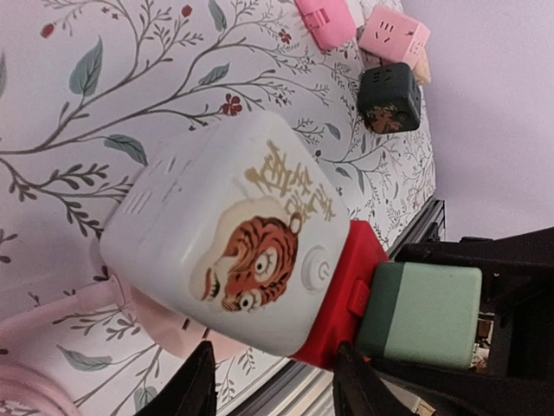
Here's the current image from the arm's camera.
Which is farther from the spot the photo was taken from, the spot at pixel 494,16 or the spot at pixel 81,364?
the spot at pixel 494,16
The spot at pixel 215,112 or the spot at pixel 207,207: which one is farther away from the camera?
the spot at pixel 215,112
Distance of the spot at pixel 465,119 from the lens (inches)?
~21.0 inches
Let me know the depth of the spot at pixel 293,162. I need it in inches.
~3.1 inches
